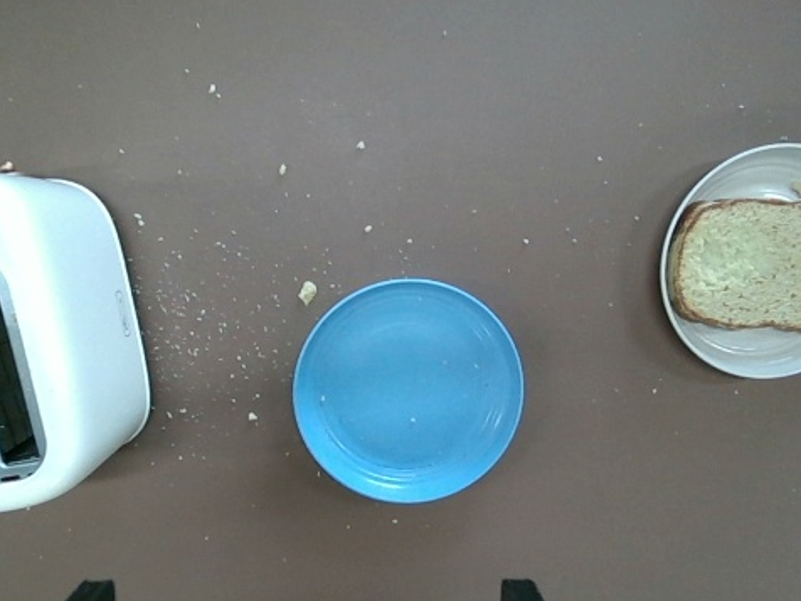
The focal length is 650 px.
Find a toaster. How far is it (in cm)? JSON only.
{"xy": [15, 260], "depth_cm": 39.9}
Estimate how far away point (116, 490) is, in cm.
59.4
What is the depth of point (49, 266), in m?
0.41
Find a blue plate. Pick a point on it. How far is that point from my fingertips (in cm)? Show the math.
Where the fingertips would meet: at (311, 593), depth ≈ 16.4 cm
Blue plate: at (408, 377), depth ≈ 57.6 cm
Ahead = object depth - fingertip depth = 57.6 - 16.4 = 41.2 cm
Right of the fingertips ≈ 5.9 cm
Down from the fingertips ≈ -3.5 cm
Straight-line distance = √(ahead² + right² + down²) = √(41.2² + 5.9² + (-3.5)²) = 41.8 cm
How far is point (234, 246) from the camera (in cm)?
55.9
